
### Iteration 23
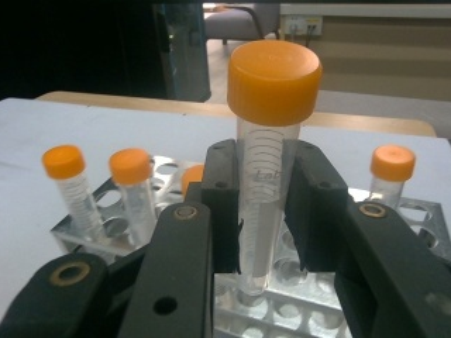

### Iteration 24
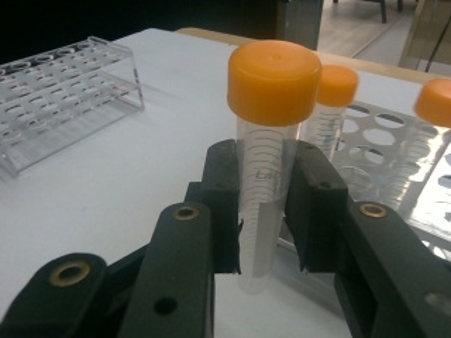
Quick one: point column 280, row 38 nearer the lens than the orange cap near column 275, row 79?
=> Nope
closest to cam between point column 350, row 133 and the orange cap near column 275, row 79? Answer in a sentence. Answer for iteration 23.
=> The orange cap near column 275, row 79 is nearer.
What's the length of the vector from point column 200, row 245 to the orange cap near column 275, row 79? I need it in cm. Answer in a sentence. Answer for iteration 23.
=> It comes to 3.5 cm.
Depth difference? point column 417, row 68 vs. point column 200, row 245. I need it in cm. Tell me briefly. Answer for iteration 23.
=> Roughly 124.1 cm farther from the camera.
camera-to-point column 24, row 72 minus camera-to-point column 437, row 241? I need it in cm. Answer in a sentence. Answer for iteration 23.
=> I'd say 103.1 cm.
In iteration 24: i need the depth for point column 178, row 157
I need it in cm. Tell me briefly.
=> About 30.2 cm.
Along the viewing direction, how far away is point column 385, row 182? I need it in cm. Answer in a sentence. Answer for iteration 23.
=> It's 15.8 cm away.
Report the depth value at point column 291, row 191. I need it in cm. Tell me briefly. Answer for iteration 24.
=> Roughly 9.0 cm from the viewpoint.
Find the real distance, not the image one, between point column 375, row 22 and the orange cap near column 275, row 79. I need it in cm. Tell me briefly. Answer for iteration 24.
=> Somewhere around 366.1 cm.
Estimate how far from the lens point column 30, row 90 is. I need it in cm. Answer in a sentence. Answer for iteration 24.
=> The camera is 27.2 cm from point column 30, row 90.
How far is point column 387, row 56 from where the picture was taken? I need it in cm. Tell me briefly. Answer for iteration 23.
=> Somewhere near 133.4 cm.
